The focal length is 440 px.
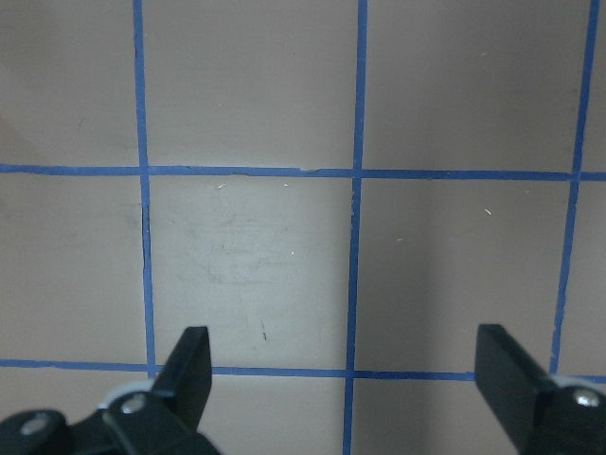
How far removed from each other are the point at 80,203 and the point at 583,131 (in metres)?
0.57

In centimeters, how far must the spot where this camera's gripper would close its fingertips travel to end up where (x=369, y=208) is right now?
34.9

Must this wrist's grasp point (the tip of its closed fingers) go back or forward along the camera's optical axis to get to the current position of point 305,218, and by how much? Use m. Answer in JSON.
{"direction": "forward", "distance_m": 0.344}

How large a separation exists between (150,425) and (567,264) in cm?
52.5

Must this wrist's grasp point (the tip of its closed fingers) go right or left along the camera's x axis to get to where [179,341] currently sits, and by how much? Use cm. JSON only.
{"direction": "left", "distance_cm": 5.0}

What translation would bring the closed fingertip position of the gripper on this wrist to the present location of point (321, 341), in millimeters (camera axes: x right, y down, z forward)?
(1, 99, 367)

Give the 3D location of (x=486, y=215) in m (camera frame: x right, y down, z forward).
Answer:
(0.197, -0.012, 0.497)

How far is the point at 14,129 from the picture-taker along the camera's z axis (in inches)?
19.51

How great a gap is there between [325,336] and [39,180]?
0.38 meters

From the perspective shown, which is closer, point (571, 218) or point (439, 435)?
point (571, 218)

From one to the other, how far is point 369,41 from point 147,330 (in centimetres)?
41.6

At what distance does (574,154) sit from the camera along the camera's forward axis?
48.3 centimetres

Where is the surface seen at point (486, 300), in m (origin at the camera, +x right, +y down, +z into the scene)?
(0.203, 0.087, 0.512)

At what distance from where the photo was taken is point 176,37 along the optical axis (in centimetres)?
47.5

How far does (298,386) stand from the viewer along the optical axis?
0.54 metres

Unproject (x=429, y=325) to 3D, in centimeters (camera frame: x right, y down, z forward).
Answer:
(13.9, 11.7, 51.9)

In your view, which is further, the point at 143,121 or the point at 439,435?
the point at 439,435

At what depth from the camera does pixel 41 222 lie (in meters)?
0.51

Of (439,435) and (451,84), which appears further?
(439,435)

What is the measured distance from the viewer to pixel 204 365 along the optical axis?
13.7 centimetres

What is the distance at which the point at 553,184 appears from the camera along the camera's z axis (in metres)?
0.49

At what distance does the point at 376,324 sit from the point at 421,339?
0.186 feet

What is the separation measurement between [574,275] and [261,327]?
1.199ft

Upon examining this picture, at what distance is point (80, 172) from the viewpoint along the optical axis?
19.73 inches

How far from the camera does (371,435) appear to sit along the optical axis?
1.783 ft
